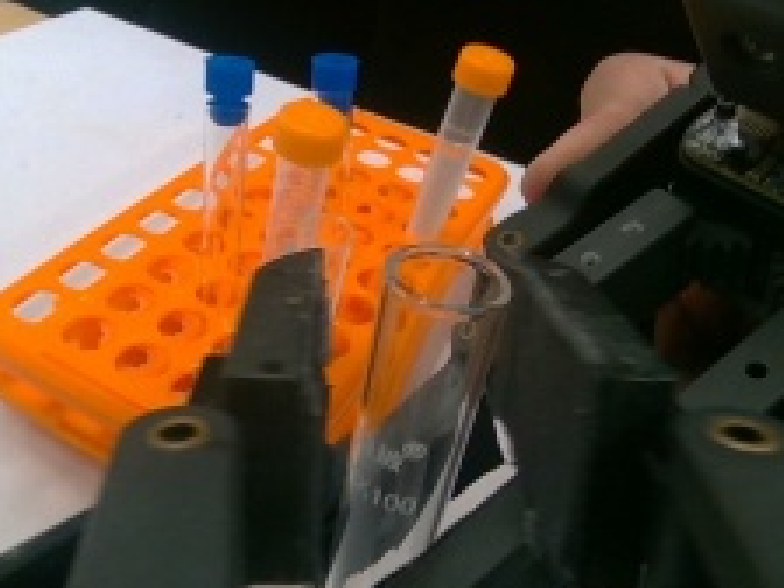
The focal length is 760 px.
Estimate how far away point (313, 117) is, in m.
0.219
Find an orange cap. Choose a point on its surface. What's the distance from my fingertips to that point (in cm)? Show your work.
Where the fingertips would meet: at (403, 318), depth ≈ 11.2 cm
Orange cap: at (306, 120), depth ≈ 21.8 cm
Forward = object depth - fingertip depth = 21.8 - 11.2 = 10.6 cm
Right of the fingertips ≈ -1.8 cm
Down from the fingertips ≈ -5.5 cm
Distance = √(forward² + right² + down²) = √(10.6² + (-1.8)² + (-5.5)²) = 12.1 cm
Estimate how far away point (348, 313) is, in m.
0.290
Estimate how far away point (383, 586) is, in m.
0.107
